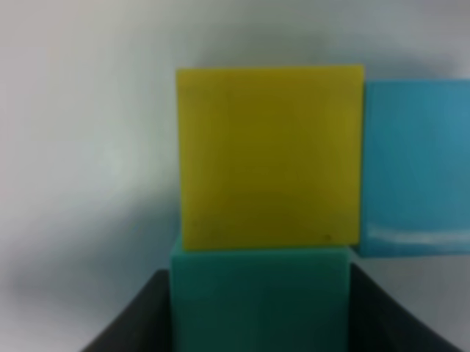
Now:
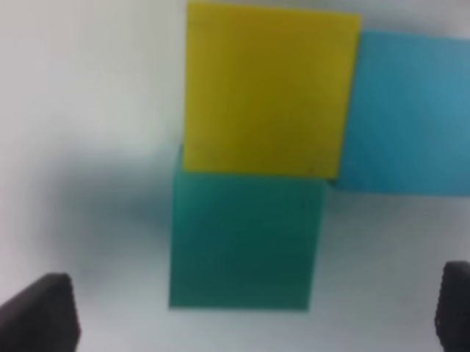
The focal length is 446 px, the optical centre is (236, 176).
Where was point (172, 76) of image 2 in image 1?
[160, 137]
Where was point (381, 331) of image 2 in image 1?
out of view
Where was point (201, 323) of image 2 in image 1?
out of view
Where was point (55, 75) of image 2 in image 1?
[29, 152]
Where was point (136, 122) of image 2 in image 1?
[125, 192]
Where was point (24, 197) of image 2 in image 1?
[9, 292]
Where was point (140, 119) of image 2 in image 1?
[130, 188]
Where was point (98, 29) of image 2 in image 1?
[72, 96]
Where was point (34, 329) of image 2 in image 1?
on the gripper
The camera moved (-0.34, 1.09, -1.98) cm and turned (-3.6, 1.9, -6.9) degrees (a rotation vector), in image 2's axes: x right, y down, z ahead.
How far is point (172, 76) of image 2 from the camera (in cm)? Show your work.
In image 1: (160, 137)
Lens distortion: small
Without the rotation = (160, 137) rotated by (3.6, -1.9, 6.9) degrees = (151, 98)
Disparity in y = 98 - 76 = 22 px
Pixels from centre = 98 - 176 = -78 px
Depth = (focal length * move down - pixels from centre * move ahead) / disparity = (446 * 1.09 - (-78) * (-1.98)) / 22 = (486.14 - 154.44) / 22 = 331.7 / 22 = 15.1 cm
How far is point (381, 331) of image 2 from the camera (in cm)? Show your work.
In image 1: out of view, so can't triangulate
Depth by eye: about 18.1 cm
